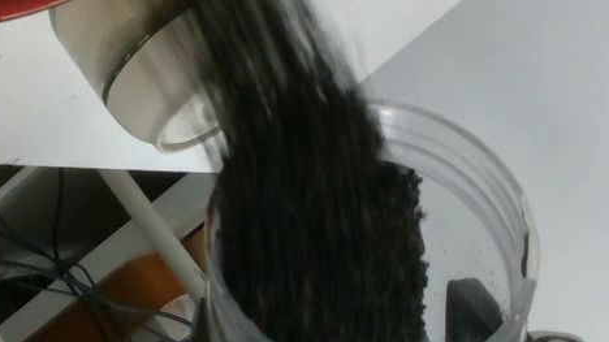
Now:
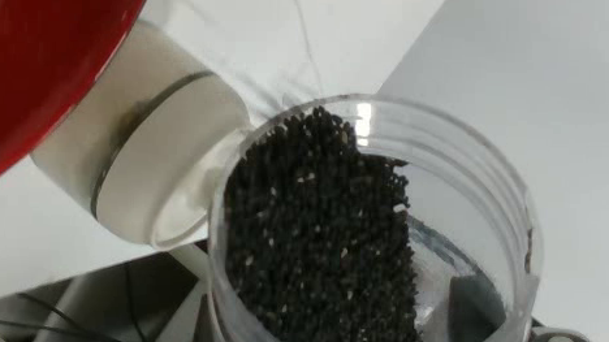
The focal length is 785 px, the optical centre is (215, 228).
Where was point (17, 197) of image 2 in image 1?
[17, 63]
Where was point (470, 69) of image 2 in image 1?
[448, 83]
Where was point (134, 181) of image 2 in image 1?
[160, 72]
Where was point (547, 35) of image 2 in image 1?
[529, 70]
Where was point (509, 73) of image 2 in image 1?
[484, 96]
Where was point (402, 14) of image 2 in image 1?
[414, 5]
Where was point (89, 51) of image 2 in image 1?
out of view
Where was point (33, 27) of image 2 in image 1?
out of view
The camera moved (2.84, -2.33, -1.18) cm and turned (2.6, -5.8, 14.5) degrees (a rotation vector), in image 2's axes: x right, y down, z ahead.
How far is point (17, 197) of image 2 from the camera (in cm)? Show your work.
In image 1: (17, 63)
Lens distortion: small
Corrected for the turn = (17, 63) rotated by (-2.6, 5.8, -14.5) degrees = (71, 146)
Parallax in x = 71 - 17 = 54 px
Pixels from centre = 71 - 215 = -144 px
Depth = (focal length * move right - pixels from centre * move ahead) / parallax = (785 * 2.84 - (-144) * (-1.18)) / 54 = (2229.4 - 169.92) / 54 = 2059.48 / 54 = 38.1 cm
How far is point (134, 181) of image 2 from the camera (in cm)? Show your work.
In image 1: (160, 72)
Lens distortion: small
Corrected for the turn = (160, 72) rotated by (-2.6, 5.8, -14.5) degrees = (206, 117)
Parallax in x = 206 - 134 = 72 px
Pixels from centre = 206 - 215 = -9 px
Depth = (focal length * move right - pixels from centre * move ahead) / parallax = (785 * 2.84 - (-9) * (-1.18)) / 72 = (2229.4 - 10.62) / 72 = 2218.78 / 72 = 30.8 cm
